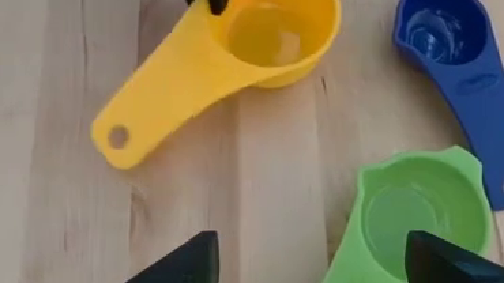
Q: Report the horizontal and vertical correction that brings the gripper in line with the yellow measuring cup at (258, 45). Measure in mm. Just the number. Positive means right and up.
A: -22, +36
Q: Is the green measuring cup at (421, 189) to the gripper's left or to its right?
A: right
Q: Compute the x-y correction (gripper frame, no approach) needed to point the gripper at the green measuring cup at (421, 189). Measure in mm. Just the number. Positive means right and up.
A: +58, -27
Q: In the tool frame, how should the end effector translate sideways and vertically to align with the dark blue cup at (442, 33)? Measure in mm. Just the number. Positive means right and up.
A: +83, +41
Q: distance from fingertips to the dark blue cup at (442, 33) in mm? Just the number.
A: 192
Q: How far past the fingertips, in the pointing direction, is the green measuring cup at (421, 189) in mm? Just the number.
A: 100
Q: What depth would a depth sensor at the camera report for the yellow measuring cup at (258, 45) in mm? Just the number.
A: 235
